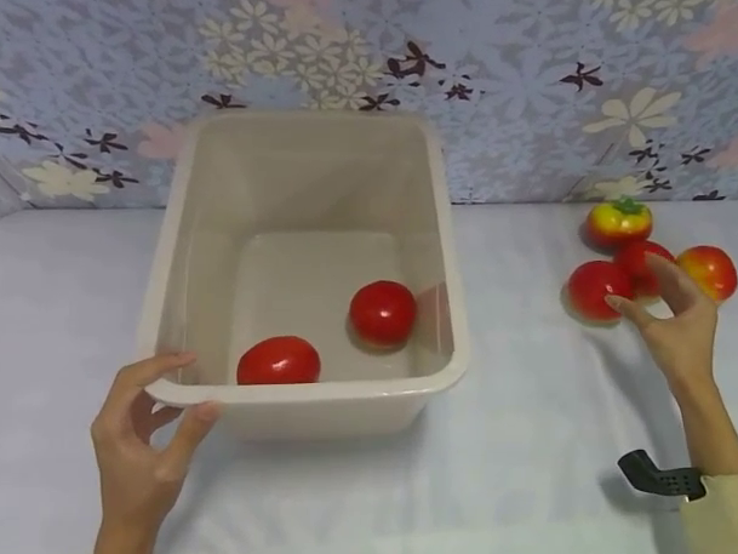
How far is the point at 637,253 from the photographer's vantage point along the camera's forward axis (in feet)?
2.060

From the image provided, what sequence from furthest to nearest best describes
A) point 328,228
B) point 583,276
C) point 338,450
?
point 328,228
point 583,276
point 338,450

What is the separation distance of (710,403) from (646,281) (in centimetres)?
19.4

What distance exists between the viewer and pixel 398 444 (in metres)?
0.529

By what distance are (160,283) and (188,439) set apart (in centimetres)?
13.0

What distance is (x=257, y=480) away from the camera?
20.59 inches

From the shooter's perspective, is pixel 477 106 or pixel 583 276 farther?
pixel 583 276

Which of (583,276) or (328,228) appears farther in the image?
(328,228)

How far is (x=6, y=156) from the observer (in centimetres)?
63.3

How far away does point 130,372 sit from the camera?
38.8 centimetres

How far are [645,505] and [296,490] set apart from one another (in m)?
0.315

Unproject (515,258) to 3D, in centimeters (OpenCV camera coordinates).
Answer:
(17.7, -2.5, 68.9)

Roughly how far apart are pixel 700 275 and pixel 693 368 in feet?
0.539

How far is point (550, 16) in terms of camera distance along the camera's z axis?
1.441 feet

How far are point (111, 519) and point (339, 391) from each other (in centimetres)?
16.9

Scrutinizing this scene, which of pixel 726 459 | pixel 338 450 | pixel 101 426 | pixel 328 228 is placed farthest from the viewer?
pixel 328 228

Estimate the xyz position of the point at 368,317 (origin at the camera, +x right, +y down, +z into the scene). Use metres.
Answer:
(0.001, 0.045, 0.586)

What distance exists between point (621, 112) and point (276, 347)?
0.421 meters

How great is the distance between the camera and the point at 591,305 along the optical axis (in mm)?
619

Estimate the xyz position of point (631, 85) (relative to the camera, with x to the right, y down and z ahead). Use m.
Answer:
(0.244, -0.198, 0.524)

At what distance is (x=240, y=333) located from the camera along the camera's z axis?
2.022 feet

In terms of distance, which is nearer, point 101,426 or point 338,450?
point 101,426

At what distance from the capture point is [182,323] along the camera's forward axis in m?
0.469
